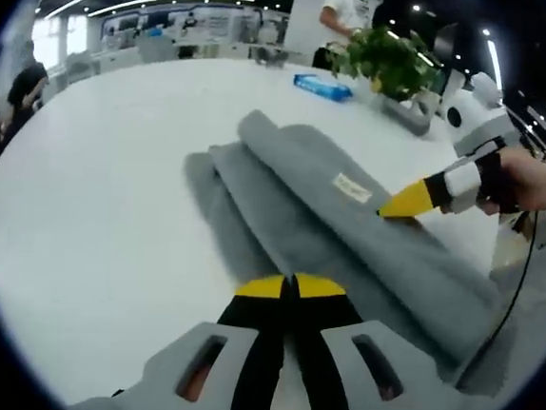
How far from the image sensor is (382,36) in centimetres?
38.7

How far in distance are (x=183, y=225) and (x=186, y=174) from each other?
0.210 feet

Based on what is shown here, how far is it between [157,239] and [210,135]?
6.46 inches

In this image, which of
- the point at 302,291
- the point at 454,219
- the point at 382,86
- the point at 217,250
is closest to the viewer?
the point at 302,291

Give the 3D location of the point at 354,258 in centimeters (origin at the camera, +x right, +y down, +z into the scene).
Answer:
(5.7, 3.9, 13.2)

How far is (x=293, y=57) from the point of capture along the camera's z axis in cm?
279.6

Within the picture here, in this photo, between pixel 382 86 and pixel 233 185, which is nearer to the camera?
pixel 233 185

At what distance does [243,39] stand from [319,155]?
3.426 meters

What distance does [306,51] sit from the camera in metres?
2.667

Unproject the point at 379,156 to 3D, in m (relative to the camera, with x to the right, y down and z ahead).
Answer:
(0.176, -0.079, 0.297)

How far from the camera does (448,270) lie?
10.7cm

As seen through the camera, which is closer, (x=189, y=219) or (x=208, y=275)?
(x=208, y=275)

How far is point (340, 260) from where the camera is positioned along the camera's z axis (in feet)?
0.433

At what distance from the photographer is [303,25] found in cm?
247.5

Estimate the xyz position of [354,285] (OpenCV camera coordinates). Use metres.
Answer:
(0.053, 0.055, 0.120)

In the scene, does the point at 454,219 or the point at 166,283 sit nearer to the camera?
the point at 166,283

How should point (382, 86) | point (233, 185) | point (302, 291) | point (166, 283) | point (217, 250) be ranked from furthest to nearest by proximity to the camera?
point (382, 86), point (233, 185), point (217, 250), point (166, 283), point (302, 291)

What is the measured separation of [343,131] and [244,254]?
29.8 cm

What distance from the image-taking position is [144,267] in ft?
0.393

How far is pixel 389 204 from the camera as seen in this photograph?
0.485ft

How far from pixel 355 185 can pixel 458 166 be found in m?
0.096

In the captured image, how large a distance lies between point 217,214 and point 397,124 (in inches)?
22.75

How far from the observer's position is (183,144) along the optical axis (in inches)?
8.98
